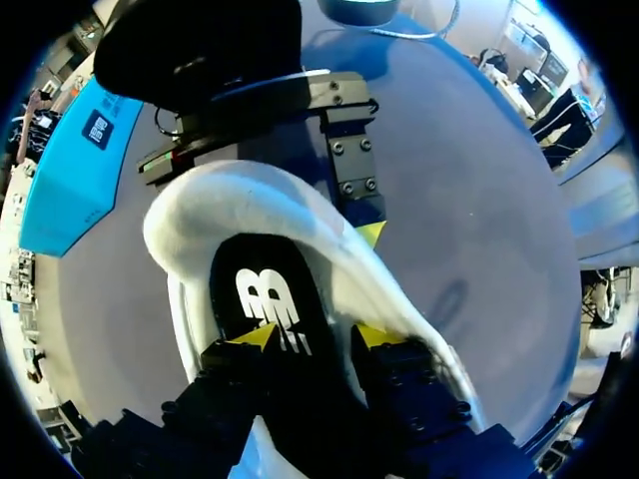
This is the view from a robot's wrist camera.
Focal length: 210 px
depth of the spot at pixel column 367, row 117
Its depth is about 82 mm.

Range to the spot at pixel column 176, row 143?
The depth is 86 mm.

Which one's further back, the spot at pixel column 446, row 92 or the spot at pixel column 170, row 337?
It would be the spot at pixel column 446, row 92.

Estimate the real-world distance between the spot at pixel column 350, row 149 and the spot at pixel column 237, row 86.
Roughly 63 mm in a straight line.

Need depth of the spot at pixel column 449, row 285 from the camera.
About 142 mm from the camera.

